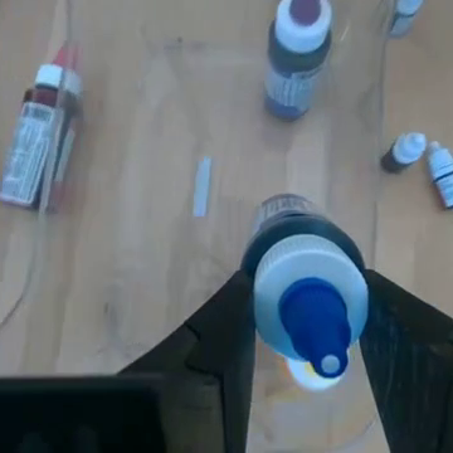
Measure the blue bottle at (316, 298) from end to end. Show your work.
Actual size ≈ 3.8 cm
Edge pixels: (253, 238), (358, 338)
Size in pixels = √((358 − 253)² + (338 − 238)²) = 145 px
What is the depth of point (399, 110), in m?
0.302
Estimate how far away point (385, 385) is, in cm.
8.1
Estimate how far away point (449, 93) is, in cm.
30.5
